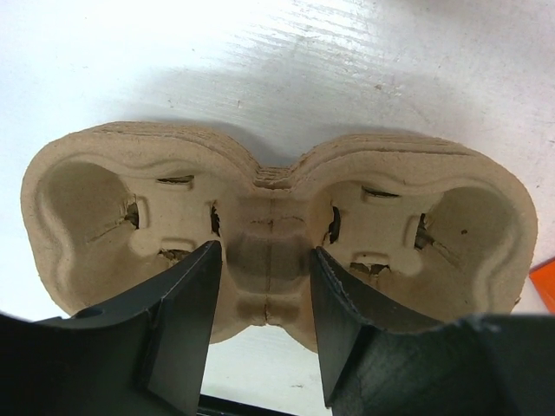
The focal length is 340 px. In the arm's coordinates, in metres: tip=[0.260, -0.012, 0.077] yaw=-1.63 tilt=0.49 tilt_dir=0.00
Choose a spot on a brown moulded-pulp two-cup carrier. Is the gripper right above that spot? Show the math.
Brown moulded-pulp two-cup carrier: pixel (269, 225)
Going straight down, the gripper lands at: (264, 251)
Gap right in the image: about 0.002 m
Gap up in the image: about 0.016 m
Image right, in the arm's axes = (cos(yaw), sin(yaw)) = (cos(-1.63), sin(-1.63)) = (-0.059, -0.998)
Image up, in the arm's axes = (-sin(yaw), cos(yaw)) = (0.998, -0.059)
Move = gap right * image right + gap up * image up = 0.002 * (-0.059, -0.998) + 0.016 * (0.998, -0.059) = (0.016, -0.003) m
Goal = tip + move = (0.260, -0.012) + (0.016, -0.003) = (0.276, -0.015) m
Length of the move = sqrt(0.016^2 + (-0.003)^2) = 0.016 m
Lined up (within 0.02 m)? 0.016 < 0.02, so yes
